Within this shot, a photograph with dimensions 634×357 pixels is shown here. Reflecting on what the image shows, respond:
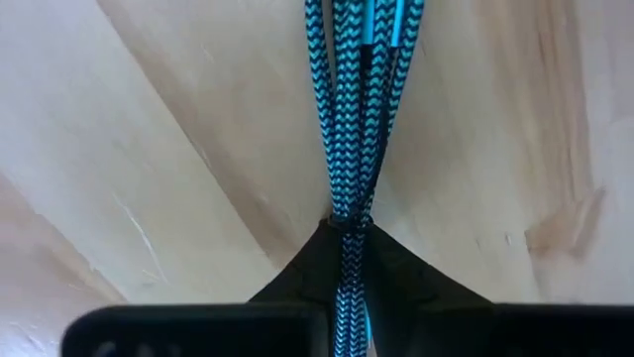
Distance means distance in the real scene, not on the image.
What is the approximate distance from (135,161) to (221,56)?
0.034 meters

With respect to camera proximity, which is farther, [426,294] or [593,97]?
[593,97]

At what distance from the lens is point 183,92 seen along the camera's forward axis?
78 mm

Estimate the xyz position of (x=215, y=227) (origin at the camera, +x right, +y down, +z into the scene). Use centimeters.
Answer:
(-3.0, 1.3, 9.3)

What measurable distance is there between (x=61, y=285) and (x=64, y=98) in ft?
0.170

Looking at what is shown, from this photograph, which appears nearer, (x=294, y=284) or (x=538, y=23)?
(x=294, y=284)

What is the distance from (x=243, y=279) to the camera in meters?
0.101

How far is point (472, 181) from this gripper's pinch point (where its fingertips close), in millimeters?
46

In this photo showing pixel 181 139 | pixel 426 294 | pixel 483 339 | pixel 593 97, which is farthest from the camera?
pixel 593 97

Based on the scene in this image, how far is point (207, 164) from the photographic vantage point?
8.6 cm

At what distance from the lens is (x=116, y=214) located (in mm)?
85

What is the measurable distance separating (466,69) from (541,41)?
26 mm

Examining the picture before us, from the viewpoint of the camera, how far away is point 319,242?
0.088 metres

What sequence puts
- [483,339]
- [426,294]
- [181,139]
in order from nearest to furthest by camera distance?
1. [483,339]
2. [426,294]
3. [181,139]

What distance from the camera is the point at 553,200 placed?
0.122m

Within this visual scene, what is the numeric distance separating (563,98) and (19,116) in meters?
0.154

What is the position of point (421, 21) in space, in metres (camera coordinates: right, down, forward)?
(0.027, -0.043, 0.086)

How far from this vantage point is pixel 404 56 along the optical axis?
0.274 ft

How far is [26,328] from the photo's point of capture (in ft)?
0.295

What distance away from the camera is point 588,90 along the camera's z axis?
10.8cm

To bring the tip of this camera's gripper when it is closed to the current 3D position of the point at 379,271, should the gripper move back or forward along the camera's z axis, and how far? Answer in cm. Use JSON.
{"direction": "back", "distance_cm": 3.4}

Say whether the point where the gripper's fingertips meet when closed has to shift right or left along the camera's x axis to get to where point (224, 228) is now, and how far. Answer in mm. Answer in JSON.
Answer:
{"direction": "left", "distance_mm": 38}

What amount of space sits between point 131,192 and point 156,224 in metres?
0.011

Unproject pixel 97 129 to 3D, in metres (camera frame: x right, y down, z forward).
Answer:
(-0.054, -0.013, 0.077)

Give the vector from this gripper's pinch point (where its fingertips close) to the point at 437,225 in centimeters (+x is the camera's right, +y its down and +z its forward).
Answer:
(3.1, -0.4, 0.3)

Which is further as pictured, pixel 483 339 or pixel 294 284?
pixel 294 284

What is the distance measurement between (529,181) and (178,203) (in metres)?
0.119
